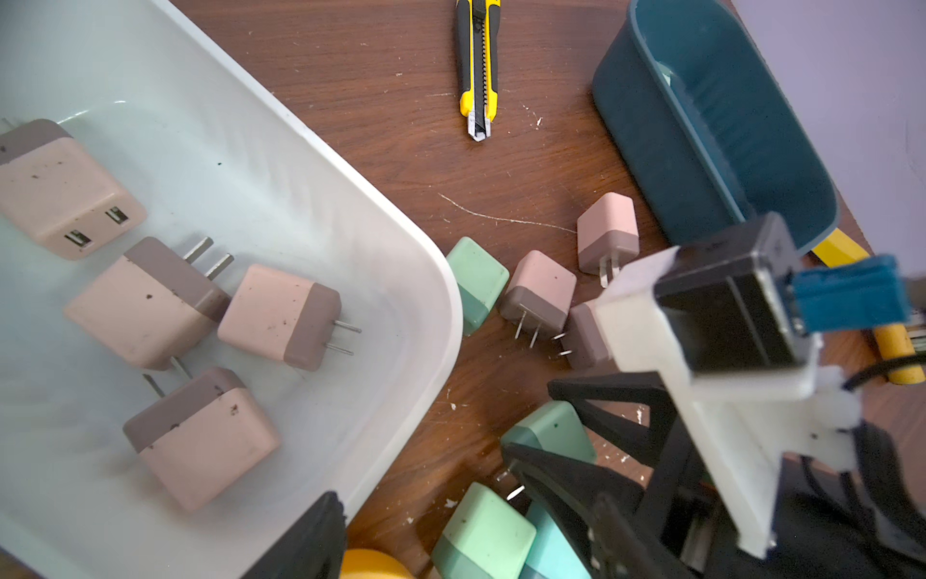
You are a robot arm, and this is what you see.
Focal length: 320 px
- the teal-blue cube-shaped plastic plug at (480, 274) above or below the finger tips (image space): Above.
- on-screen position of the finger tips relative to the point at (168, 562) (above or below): Above.
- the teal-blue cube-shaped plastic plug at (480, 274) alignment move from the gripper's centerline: Right by 0.4 inches; up by 0.6 inches.
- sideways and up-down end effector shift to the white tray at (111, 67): Left by 7.1 inches; up by 4.7 inches.
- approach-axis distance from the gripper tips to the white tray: 5.6 inches.
